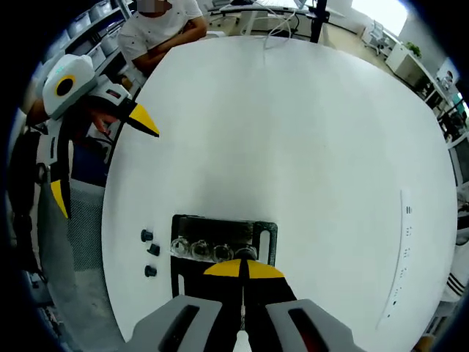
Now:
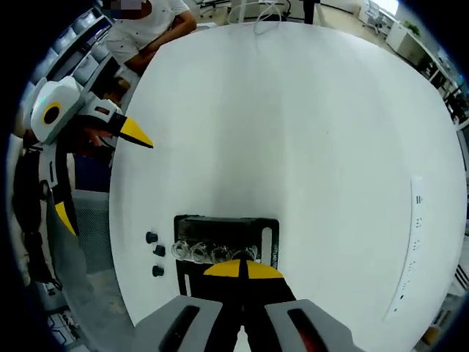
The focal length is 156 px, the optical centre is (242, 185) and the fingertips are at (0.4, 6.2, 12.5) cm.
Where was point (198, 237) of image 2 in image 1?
[199, 235]
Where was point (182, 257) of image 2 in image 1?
[180, 254]
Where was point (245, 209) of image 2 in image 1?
[244, 212]
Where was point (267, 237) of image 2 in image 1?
[265, 241]
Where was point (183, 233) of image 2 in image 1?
[184, 230]
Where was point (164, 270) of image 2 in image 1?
[156, 270]
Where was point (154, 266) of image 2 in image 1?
[147, 266]
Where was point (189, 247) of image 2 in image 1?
[189, 244]
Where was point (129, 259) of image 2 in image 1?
[120, 257]
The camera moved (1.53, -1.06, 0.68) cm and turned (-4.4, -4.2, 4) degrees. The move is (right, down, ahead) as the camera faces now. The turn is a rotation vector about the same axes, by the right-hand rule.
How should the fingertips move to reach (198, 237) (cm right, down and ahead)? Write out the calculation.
Same point in image 1: (199, 235)
Lens distortion: small
Corrected for the turn = (199, 235) rotated by (4.4, 4.2, -4) degrees = (215, 224)
Disparity in x = 215 - 198 = 17 px
Pixels from centre = 215 - 242 = -27 px
Depth = (focal length × move right - pixels from centre × move ahead) / disparity = (156 × 1.53 - (-27) × 0.68) / 17 = (238.68 - (-18.36)) / 17 = 257.04 / 17 = 15.1 cm
Right of the camera ≈ -4.5 cm
Down from the camera ≈ 5.4 cm
From the fingertips = (right, down, depth) - fingertips = (-4.5, 5.4, 15.1) - (0.4, 6.2, 12.5) = (-4.9, -0.8, 2.6) cm
Is that point where the fingertips would close? no
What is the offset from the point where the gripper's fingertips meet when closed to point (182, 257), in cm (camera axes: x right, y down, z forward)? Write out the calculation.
Same point in image 1: (180, 254)
Lens distortion: too large to triangulate
Depth ≈ 13.7 cm
Right of the camera ≈ -6.1 cm
Down from the camera ≈ 7.2 cm
From the fingertips = (right, down, depth) - fingertips = (-6.1, 7.2, 13.7) - (0.4, 6.2, 12.5) = (-6.5, 1.0, 1.2) cm
Is that point where the fingertips would close? no
